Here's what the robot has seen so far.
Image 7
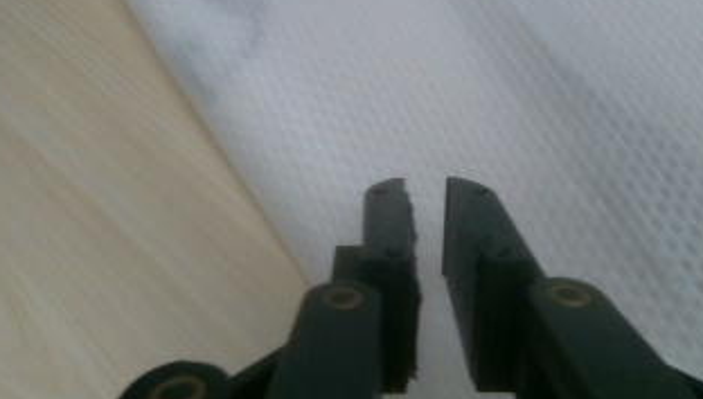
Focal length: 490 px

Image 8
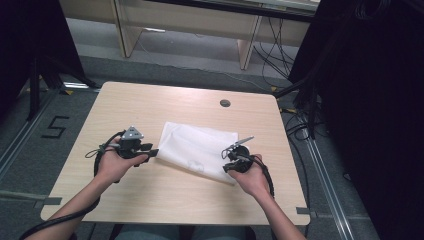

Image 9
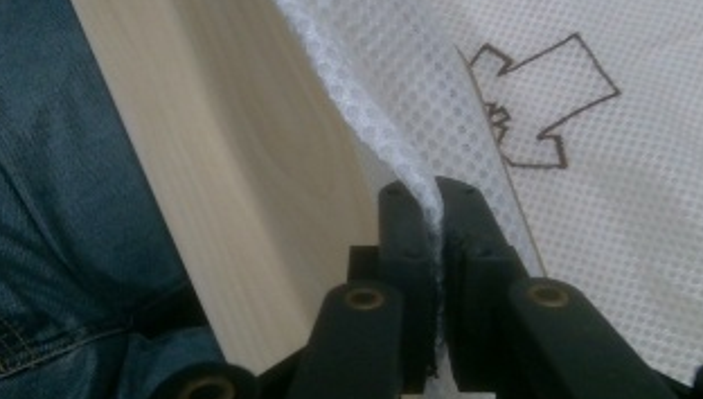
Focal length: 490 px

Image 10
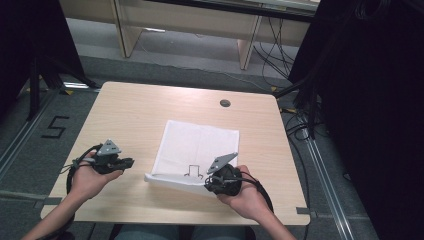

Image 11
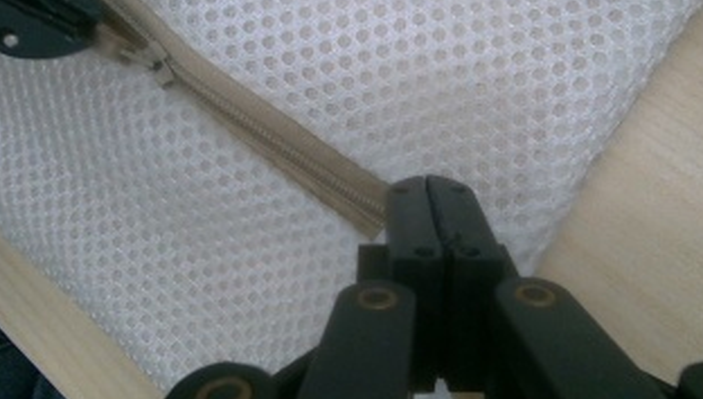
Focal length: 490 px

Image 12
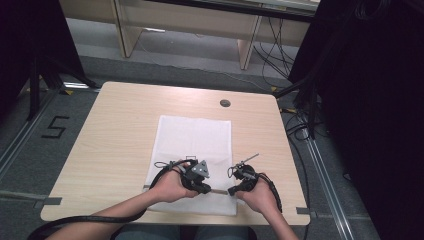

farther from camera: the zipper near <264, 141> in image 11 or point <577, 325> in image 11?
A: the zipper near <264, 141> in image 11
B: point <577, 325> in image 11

A

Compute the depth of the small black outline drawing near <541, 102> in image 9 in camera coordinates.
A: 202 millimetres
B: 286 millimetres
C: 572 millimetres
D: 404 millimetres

A

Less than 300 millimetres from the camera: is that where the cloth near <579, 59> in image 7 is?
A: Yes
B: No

A

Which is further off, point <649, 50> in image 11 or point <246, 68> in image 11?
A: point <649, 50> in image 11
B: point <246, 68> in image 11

B

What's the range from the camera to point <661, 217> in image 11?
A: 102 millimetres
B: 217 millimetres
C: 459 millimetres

A

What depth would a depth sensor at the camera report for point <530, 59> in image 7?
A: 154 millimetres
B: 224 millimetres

A

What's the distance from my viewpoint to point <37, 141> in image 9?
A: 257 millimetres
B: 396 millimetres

A

